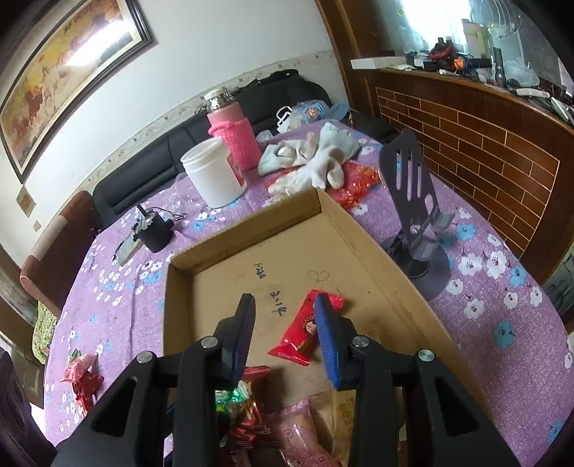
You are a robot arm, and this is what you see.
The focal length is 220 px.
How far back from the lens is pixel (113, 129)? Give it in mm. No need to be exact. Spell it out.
One thousand one hundred nineteen millimetres.
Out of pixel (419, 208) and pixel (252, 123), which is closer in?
Pixel (419, 208).
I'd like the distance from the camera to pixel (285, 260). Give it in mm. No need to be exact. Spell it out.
Two hundred thirty-five millimetres.
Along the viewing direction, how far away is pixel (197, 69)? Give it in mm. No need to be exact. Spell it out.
One thousand seventy-three millimetres.
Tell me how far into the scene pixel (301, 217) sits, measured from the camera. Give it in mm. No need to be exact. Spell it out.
Two hundred sixty-four millimetres.
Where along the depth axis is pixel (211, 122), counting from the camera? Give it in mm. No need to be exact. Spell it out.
Three hundred seventy-six millimetres.
